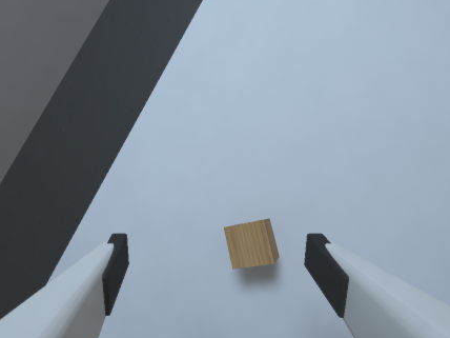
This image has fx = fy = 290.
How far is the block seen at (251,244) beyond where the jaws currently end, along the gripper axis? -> 6.5 cm
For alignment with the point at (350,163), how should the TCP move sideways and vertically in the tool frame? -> right: 10.0 cm, then up: 1.8 cm
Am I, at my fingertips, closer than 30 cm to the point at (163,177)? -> yep
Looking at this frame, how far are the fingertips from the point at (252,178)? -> 11.5 cm
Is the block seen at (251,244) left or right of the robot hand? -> right
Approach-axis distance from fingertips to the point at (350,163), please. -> 8.7 cm
